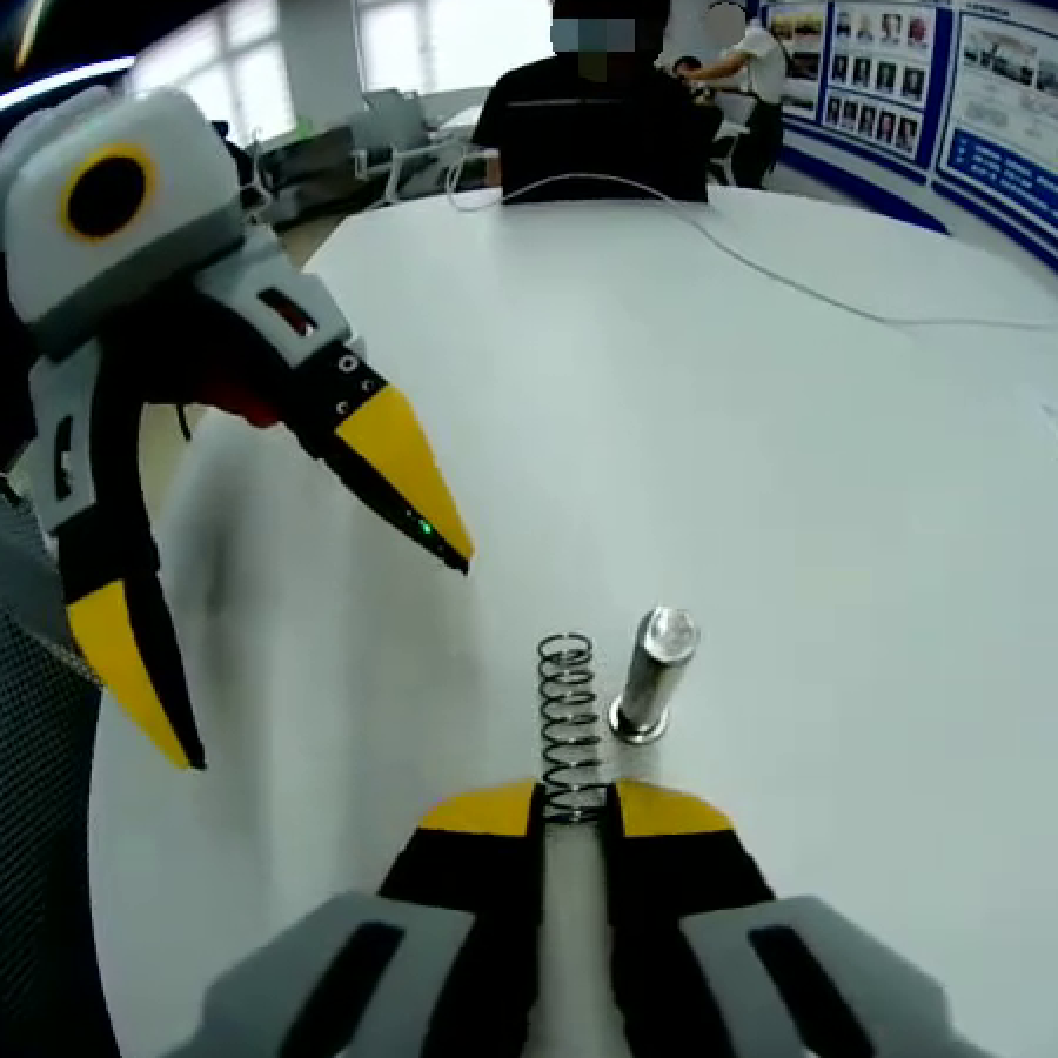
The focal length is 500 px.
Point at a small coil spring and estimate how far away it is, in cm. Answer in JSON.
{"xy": [565, 697], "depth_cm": 14.1}
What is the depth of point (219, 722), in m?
0.131
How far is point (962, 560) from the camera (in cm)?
16.5
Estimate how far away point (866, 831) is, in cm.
11.1
